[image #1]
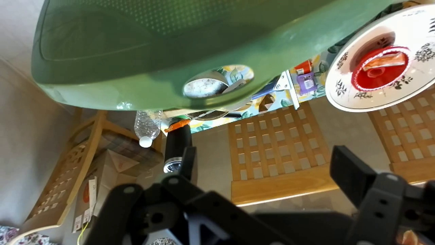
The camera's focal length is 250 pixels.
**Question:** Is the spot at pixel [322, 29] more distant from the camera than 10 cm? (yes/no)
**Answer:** yes

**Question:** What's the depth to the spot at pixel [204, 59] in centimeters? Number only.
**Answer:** 13.6

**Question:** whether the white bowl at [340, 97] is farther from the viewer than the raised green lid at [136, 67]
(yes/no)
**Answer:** yes

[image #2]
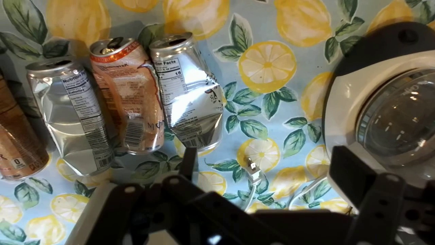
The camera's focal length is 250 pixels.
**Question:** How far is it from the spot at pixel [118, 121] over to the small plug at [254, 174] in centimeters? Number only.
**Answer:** 23.0

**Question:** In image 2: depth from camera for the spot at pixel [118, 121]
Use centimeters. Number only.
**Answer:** 35.2

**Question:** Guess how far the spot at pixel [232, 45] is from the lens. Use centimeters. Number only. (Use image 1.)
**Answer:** 13.2

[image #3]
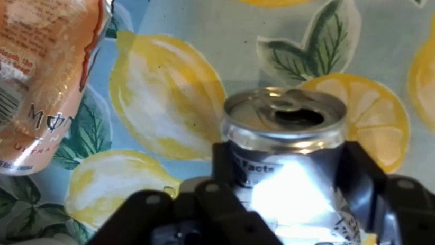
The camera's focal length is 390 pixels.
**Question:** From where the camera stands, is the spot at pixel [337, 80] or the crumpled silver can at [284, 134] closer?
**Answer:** crumpled silver can at [284, 134]

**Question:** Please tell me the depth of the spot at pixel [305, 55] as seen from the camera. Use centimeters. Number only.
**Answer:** 22.4

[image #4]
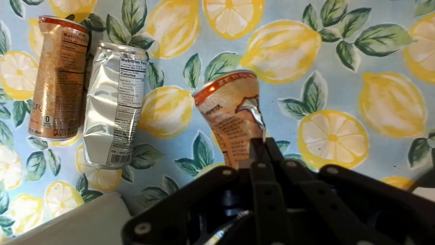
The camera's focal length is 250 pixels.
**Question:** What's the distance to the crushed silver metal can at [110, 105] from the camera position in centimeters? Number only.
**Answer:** 30.4

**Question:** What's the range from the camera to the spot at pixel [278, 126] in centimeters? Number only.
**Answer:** 30.9

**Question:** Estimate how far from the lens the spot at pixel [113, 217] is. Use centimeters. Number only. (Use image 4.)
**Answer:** 32.2

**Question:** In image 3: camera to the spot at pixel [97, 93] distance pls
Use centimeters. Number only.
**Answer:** 24.4

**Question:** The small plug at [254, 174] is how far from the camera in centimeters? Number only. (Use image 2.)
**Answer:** 41.9

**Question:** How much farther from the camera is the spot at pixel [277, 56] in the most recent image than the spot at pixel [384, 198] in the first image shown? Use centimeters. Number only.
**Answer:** 20.3

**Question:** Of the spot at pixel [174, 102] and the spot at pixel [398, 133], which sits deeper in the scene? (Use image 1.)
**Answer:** spot at pixel [398, 133]

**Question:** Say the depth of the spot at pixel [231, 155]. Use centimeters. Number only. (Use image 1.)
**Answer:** 102.8

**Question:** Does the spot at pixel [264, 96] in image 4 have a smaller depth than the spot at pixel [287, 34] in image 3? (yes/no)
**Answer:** no

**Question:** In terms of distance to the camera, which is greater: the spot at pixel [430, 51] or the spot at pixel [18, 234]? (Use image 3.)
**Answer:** spot at pixel [18, 234]

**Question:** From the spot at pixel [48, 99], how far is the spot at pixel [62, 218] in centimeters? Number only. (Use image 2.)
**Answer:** 27.6

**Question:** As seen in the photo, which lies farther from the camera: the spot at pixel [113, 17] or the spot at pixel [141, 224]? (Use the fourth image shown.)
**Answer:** spot at pixel [113, 17]

